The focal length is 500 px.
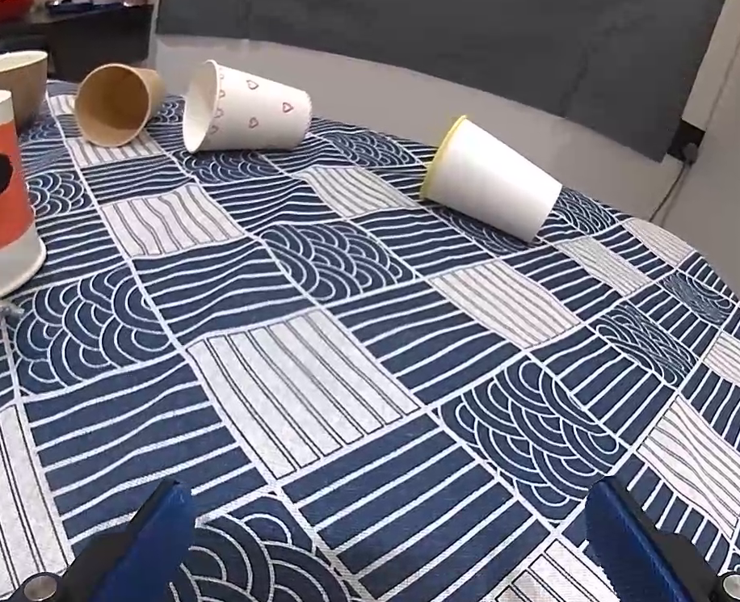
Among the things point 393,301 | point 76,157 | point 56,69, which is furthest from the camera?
point 56,69

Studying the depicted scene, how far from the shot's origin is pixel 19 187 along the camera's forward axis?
0.19 metres

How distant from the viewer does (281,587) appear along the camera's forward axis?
0.13 metres

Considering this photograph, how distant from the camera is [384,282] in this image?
0.28 m

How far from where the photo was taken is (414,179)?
1.362 ft

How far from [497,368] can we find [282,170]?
23.4 cm

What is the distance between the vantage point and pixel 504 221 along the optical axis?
0.35 meters

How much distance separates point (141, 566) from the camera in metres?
0.08

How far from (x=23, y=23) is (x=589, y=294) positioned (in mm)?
1067

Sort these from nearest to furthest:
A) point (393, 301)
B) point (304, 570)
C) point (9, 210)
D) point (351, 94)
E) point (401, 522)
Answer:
point (304, 570) < point (401, 522) < point (9, 210) < point (393, 301) < point (351, 94)

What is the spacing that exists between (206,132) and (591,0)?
33.14 inches

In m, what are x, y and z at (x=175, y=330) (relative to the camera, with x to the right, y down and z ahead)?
(-0.086, 0.012, 0.209)

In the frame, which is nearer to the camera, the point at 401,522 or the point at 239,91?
the point at 401,522

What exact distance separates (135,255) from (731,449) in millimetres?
355

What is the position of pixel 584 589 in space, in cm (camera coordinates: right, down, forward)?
(7.7, 10.2, 14.5)

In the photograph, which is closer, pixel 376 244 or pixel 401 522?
pixel 401 522

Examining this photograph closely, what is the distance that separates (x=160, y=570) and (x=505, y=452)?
0.15m

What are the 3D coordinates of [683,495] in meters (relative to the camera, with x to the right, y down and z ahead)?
(0.151, 0.090, 0.191)

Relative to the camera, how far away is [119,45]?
862 mm

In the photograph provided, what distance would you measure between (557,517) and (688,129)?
40.93 inches

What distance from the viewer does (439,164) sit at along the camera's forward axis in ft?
1.12

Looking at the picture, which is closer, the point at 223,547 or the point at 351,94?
the point at 223,547

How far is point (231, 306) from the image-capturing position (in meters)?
0.23
